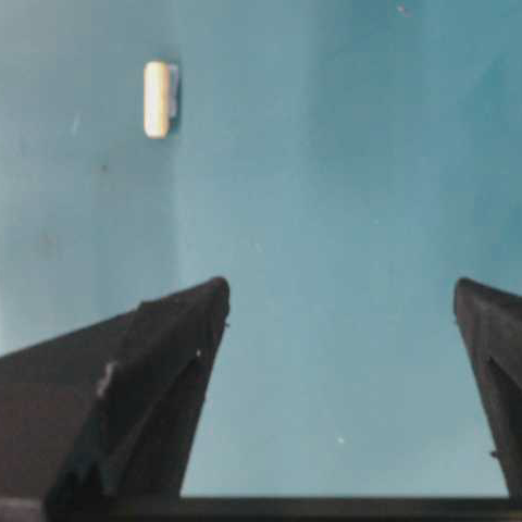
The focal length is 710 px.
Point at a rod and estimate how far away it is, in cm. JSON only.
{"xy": [157, 100], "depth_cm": 23.1}
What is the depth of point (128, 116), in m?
0.240
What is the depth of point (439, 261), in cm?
24.5
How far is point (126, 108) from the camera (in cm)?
24.0
